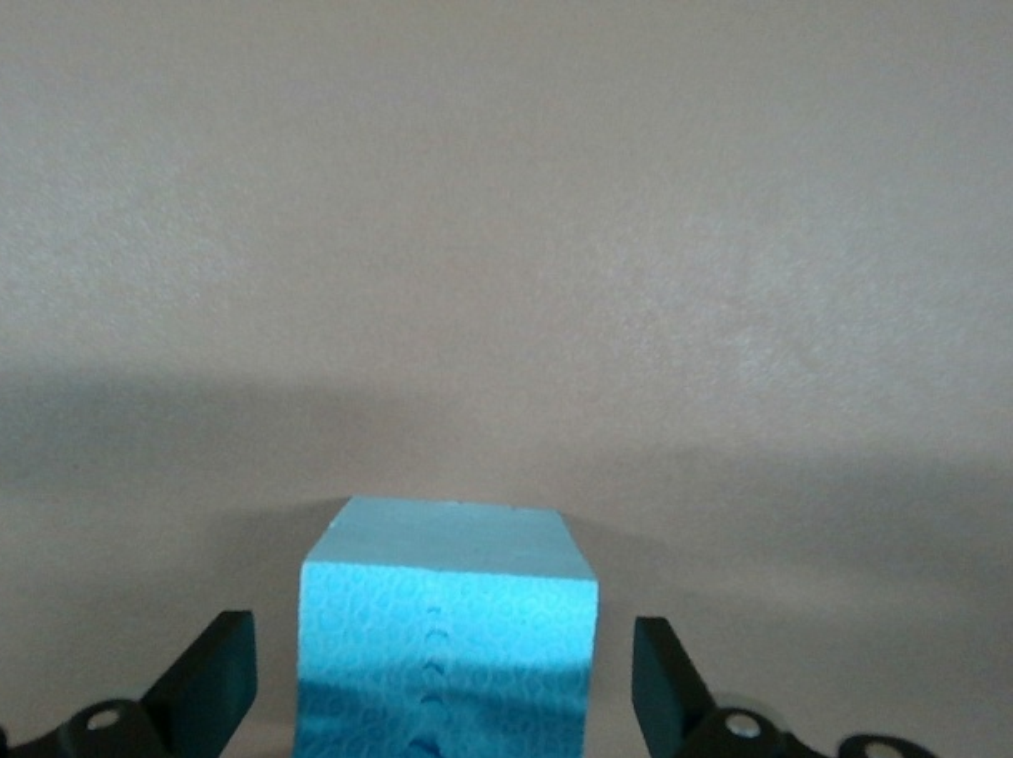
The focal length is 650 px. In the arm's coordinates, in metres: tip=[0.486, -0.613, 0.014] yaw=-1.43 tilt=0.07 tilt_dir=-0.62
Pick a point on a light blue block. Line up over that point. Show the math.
Light blue block: at (449, 610)
Spot straight below the gripper: (445, 649)
Error right in the image ≈ 0.003 m
Error up in the image ≈ 0.025 m
Image right, in the arm's axes = (cos(yaw), sin(yaw)) = (cos(-1.43), sin(-1.43)) = (0.140, -0.990)
Image up, in the arm's axes = (-sin(yaw), cos(yaw)) = (0.990, 0.140)
Move = error right * image right + error up * image up = 0.003 * (0.140, -0.990) + 0.025 * (0.990, 0.140) = (0.025, 0.001) m
Goal = tip + move = (0.486, -0.613) + (0.025, 0.001) = (0.511, -0.612) m
Distance to move = sqrt(0.025^2 + 0.001^2) = 0.025 m
Lined up already (within 0.02 m)? 0.025 >= 0.02, so no
